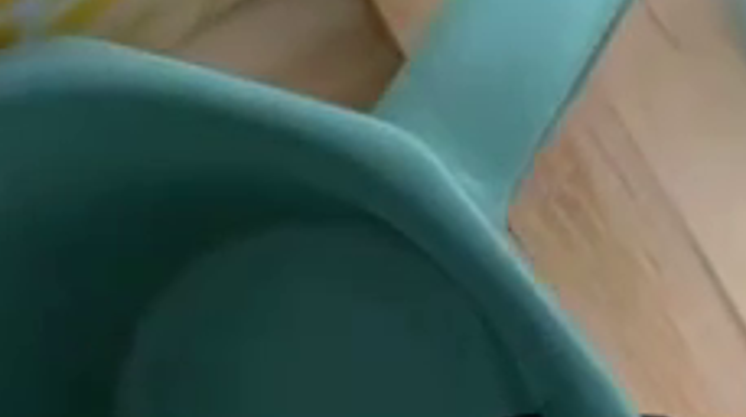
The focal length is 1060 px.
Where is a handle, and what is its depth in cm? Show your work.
Pixel: (490, 79)
Endpoints: (447, 2), (579, 85)
Apparent size = √((579 − 447)² + (85 − 2)²) = 156 px
Physical size ≈ 1.4 cm
Distance from the camera = focal length × physical size ÷ apparent size = 1060 × 1.4 ÷ 156 = 9.5 cm
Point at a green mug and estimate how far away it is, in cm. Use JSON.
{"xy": [76, 346], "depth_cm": 13.4}
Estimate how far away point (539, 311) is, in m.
0.078
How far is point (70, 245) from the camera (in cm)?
11.7
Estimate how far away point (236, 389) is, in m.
0.146
